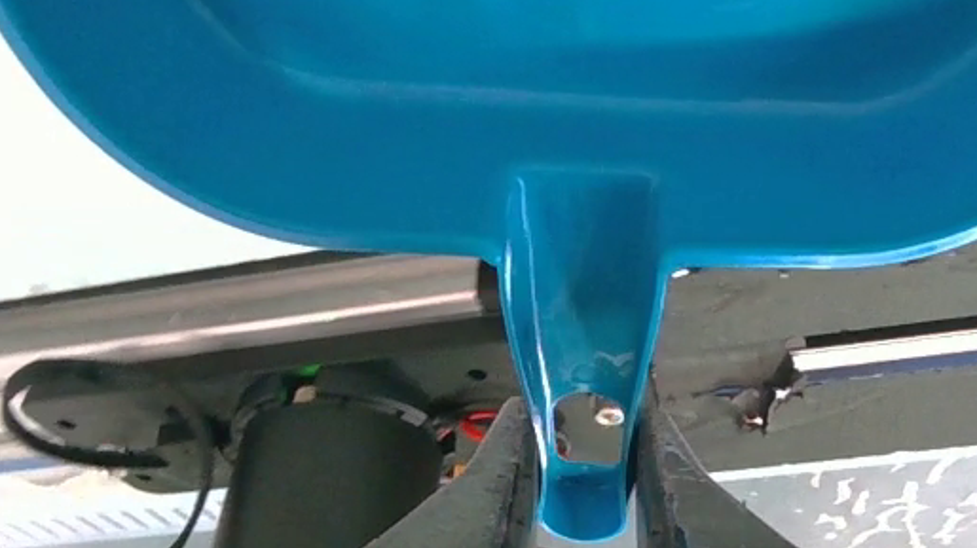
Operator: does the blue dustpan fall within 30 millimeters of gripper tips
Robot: Nope.
